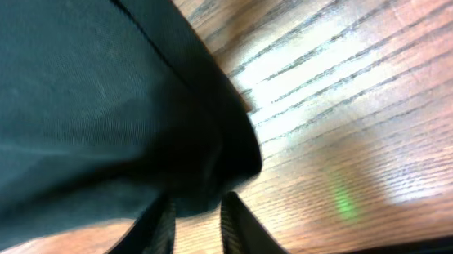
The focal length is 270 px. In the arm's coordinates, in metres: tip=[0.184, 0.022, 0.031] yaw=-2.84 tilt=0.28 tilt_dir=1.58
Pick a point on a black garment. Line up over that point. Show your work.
Black garment: at (93, 121)
Where the gripper would land: (204, 129)
Error right in the picture ≈ -0.054 m
Error up in the picture ≈ -0.001 m
Picture right, in the arm's axes = (cos(yaw), sin(yaw)) = (cos(-2.84), sin(-2.84)) = (-0.955, -0.297)
Picture up, in the arm's axes = (-sin(yaw), cos(yaw)) = (0.297, -0.955)
Move = error right * picture right + error up * picture up = -0.054 * (-0.955, -0.297) + (-0.001) * (0.297, -0.955) = (0.051, 0.017) m
New position = tip + move = (0.184, 0.022) + (0.051, 0.017) = (0.235, 0.039) m
Length of the move = sqrt(0.051^2 + 0.017^2) = 0.054 m
Lined up already (within 0.02 m)? 0.054 >= 0.02, so no
